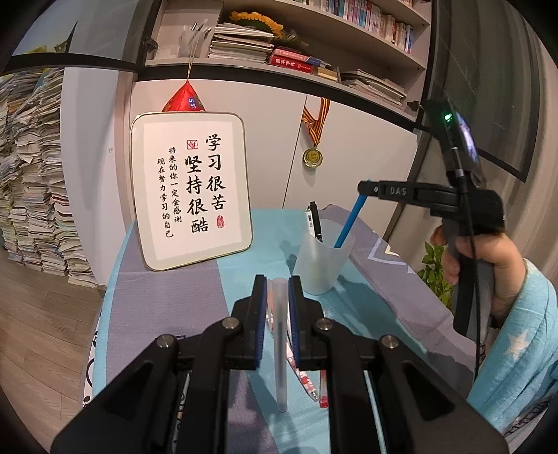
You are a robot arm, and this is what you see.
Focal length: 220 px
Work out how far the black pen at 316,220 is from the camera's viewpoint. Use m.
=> 0.304 m
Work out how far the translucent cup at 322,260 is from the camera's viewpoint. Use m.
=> 0.284 m
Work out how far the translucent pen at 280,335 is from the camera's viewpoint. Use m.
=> 0.127 m
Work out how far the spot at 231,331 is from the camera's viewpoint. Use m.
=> 0.071 m
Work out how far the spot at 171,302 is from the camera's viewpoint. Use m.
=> 0.250 m
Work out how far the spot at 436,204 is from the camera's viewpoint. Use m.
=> 0.129 m
